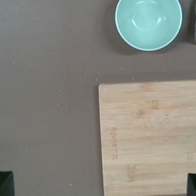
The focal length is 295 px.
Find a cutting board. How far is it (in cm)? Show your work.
Pixel: (181, 137)
Edges: (180, 81), (185, 193)
Apparent size = sqrt((185 - 180)^2 + (193 - 81)^2) = 112 px
Physical size ≈ 23.7 cm
Depth = focal length * physical size / apparent size = 295 * 23.7 / 112 = 62.4 cm
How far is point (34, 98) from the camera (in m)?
0.593
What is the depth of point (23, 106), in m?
0.595
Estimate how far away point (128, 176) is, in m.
0.605
